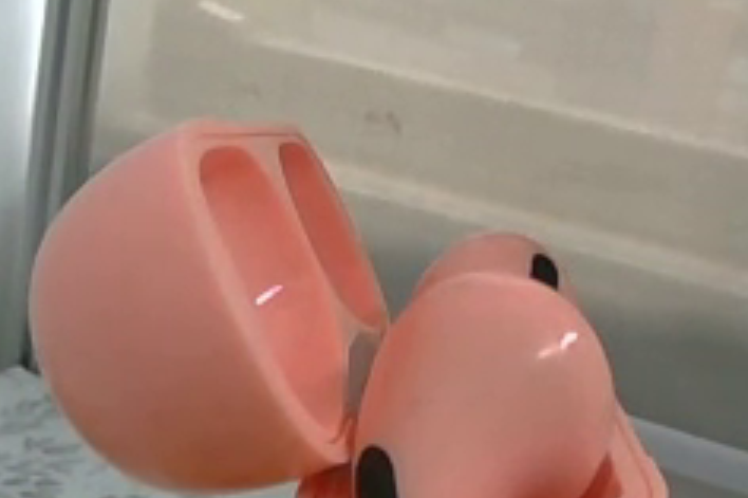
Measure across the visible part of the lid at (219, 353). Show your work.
Actual size: about 2.2 cm
Edges: (139, 146), (270, 483)
Size in pixels = sqrt((270 - 139)^2 + (483 - 146)^2) = 362 px
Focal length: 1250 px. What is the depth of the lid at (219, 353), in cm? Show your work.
Depth = focal length * actual size / size in pixels = 1250 * 2.2 / 362 = 7.6 cm
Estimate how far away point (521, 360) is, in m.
0.067
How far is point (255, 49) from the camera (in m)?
0.889
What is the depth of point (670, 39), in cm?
78.3
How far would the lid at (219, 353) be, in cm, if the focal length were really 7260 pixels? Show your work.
Depth = focal length * actual size / size in pixels = 7260 * 2.2 / 362 = 44.1 cm
